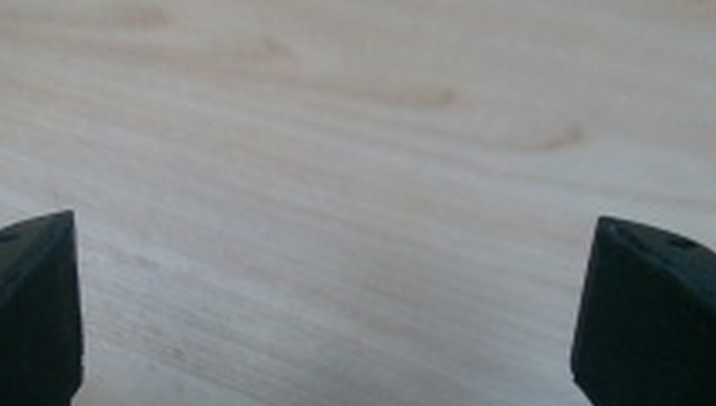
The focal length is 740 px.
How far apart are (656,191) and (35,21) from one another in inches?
6.75

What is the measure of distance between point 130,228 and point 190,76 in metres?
0.050

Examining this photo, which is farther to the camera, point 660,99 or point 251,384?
point 660,99

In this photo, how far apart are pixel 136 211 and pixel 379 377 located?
6.9 centimetres

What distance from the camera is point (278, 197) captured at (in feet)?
0.580

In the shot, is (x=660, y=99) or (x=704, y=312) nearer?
(x=704, y=312)

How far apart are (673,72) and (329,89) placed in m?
0.092

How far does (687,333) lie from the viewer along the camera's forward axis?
86 millimetres

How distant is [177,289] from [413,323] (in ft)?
0.173

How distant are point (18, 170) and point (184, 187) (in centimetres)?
4.2

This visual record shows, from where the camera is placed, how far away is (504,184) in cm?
18.4

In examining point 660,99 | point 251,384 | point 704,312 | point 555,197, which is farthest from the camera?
point 660,99

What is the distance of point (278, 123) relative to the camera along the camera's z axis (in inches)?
7.46

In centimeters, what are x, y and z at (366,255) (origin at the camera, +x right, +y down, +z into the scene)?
(0.1, 1.2, 17.0)

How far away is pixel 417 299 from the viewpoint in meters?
0.165

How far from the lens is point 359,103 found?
0.195m

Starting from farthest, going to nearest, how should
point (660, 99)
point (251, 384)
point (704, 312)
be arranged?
point (660, 99) > point (251, 384) > point (704, 312)

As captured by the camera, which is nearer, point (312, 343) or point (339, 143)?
point (312, 343)

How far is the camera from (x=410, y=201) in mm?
179

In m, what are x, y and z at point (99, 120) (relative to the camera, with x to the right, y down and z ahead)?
(-0.067, -0.022, 0.185)

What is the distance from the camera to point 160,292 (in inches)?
6.29

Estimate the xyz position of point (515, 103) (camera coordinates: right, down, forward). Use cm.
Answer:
(4.0, -2.6, 19.9)

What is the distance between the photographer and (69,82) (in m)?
0.191
